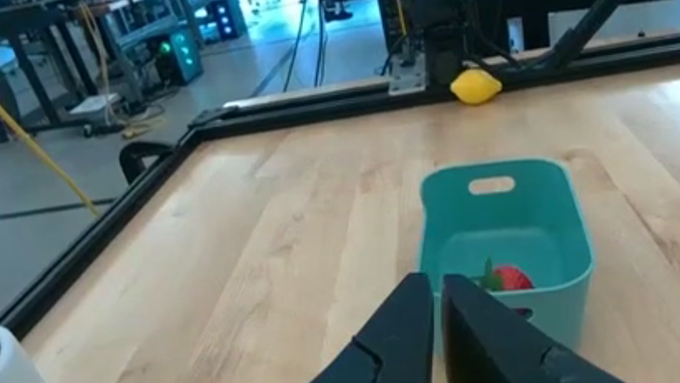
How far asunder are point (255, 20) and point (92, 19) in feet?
4.977

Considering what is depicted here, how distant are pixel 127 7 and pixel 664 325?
15.899ft

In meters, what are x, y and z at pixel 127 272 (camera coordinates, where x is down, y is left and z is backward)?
(0.074, 0.193, -0.507)

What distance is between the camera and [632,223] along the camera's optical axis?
0.388 m

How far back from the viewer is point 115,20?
14.815 feet

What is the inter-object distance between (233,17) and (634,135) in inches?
192.89

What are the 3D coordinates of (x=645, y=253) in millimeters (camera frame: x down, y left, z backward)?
(43, -212, -353)

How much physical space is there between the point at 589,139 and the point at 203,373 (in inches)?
16.63

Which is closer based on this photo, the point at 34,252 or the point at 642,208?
the point at 642,208

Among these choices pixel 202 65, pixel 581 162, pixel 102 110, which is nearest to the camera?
pixel 581 162

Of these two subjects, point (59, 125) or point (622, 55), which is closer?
point (622, 55)

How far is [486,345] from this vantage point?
7.3cm

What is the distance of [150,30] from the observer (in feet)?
14.848

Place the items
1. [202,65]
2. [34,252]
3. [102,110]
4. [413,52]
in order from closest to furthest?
[413,52] < [34,252] < [102,110] < [202,65]

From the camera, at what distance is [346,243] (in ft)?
1.510

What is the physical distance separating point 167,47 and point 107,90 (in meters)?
0.592

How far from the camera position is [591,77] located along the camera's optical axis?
68.6 centimetres

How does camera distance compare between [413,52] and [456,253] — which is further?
[413,52]

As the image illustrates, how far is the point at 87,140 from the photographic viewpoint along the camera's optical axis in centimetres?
429.9

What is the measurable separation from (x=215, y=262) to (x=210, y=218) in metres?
0.090

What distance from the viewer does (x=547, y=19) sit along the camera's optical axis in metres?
1.042

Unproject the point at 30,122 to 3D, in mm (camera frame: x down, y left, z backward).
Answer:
(-564, 2532, -4679)

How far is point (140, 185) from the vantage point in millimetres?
658
